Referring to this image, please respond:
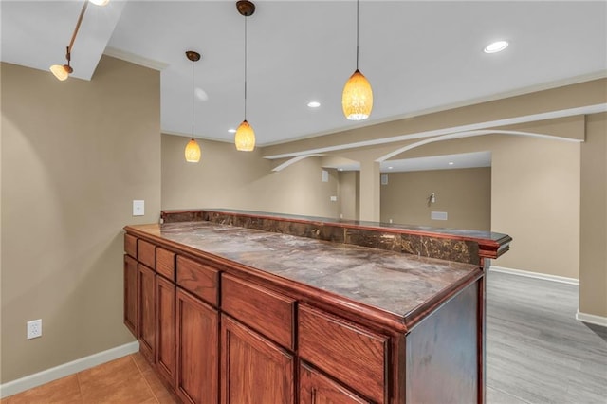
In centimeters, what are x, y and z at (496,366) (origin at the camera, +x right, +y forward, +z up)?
(159, 223, -135)

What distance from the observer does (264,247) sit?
155 centimetres

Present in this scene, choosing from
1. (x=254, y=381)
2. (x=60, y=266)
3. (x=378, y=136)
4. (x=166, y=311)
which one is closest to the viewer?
(x=254, y=381)

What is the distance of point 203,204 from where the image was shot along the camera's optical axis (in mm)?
5406

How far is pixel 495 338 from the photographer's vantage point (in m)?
2.68

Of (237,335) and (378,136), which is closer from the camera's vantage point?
(237,335)

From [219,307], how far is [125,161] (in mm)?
1753

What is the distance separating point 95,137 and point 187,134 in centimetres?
302

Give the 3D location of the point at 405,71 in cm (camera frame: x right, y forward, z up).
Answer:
(96, 256, 123)

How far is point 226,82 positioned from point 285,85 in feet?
2.00

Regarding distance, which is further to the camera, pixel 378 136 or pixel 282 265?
pixel 378 136

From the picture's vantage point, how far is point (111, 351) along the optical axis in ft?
7.30

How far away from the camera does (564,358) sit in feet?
7.64

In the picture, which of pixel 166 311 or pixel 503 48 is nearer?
pixel 166 311

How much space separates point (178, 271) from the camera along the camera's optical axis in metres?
1.57

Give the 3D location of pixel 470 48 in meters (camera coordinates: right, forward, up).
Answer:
(1.33, 2.16, 1.22)

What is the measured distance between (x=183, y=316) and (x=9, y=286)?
1.41m

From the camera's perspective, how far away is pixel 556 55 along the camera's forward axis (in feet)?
7.38

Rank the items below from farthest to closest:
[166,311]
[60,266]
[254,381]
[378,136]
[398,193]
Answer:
[398,193], [378,136], [60,266], [166,311], [254,381]

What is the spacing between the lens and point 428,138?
415 cm

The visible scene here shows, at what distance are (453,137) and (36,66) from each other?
213 inches

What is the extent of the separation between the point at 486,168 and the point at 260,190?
536 centimetres

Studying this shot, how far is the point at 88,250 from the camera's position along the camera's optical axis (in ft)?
7.09
